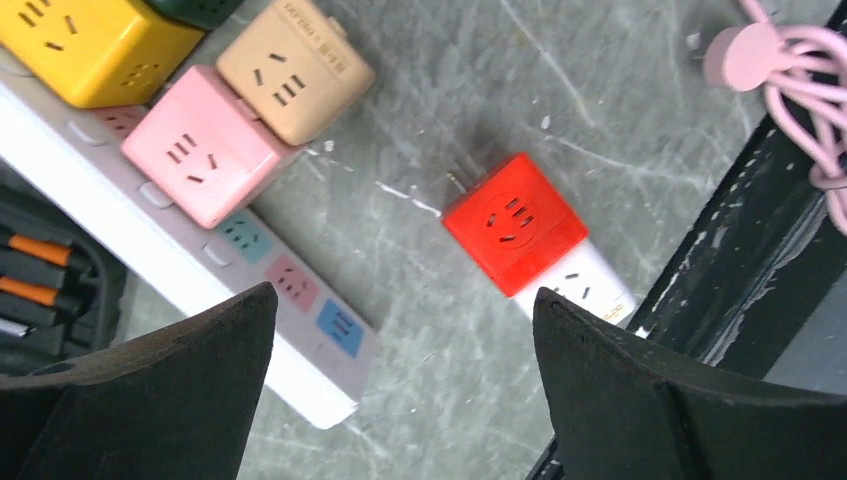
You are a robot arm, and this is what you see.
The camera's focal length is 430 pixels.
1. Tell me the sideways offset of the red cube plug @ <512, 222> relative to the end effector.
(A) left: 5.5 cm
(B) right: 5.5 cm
(B) right: 5.5 cm
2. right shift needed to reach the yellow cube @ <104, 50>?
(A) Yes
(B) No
(B) No
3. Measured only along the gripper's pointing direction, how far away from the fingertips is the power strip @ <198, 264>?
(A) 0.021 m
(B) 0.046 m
(B) 0.046 m
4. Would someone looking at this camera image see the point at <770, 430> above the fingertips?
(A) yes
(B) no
(B) no
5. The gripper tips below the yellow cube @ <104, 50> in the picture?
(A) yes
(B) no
(A) yes
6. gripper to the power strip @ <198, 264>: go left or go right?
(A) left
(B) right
(A) left
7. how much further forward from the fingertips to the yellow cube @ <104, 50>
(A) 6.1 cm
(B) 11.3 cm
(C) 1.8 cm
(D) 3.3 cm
(B) 11.3 cm
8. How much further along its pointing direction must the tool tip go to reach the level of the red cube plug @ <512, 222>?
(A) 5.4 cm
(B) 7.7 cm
(B) 7.7 cm
